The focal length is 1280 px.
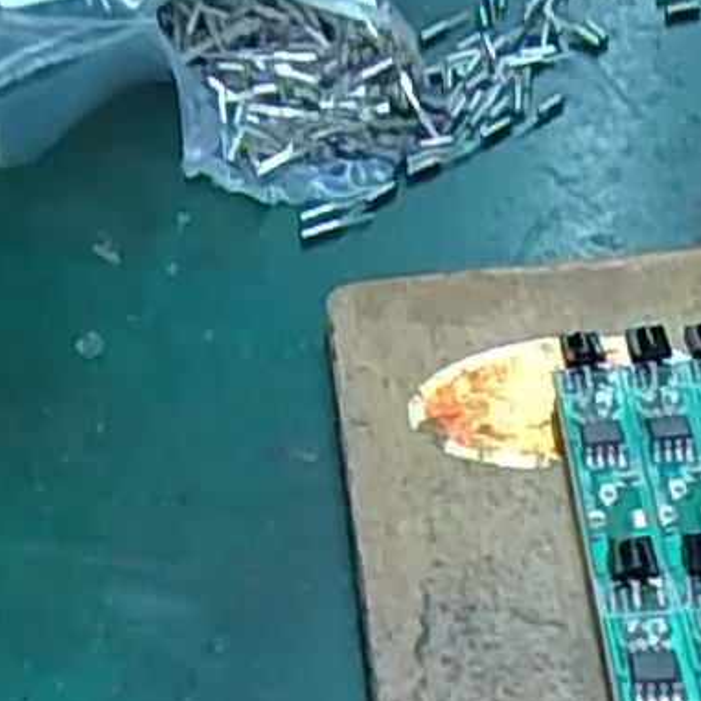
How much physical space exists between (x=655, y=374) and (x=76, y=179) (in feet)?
0.330

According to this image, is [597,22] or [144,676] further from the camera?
[597,22]

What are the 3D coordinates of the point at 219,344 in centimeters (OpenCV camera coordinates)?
(-1.8, -0.1, 18.0)

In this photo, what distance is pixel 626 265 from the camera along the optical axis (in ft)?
0.592

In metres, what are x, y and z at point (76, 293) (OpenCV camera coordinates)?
(-0.041, -0.008, 0.191)

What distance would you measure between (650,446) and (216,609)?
0.180ft

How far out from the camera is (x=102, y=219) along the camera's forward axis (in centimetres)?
20.0

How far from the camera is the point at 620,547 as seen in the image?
5.48 inches

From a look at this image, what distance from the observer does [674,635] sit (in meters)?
0.133

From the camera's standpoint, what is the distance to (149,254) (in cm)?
19.5

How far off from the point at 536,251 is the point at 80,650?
90mm

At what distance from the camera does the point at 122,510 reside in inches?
6.34

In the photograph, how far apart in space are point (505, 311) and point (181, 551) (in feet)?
0.181

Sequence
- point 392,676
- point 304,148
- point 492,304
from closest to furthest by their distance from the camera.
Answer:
point 392,676, point 492,304, point 304,148

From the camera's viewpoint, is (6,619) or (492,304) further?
(492,304)

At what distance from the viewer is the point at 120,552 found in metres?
0.157

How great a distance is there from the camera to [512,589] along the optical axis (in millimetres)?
144

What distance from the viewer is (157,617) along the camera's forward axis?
0.150 meters

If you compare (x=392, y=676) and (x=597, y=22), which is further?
(x=597, y=22)

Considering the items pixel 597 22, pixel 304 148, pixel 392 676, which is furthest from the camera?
pixel 597 22

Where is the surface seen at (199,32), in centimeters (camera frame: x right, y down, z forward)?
(-2.6, -5.4, 22.0)

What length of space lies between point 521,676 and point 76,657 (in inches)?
2.02
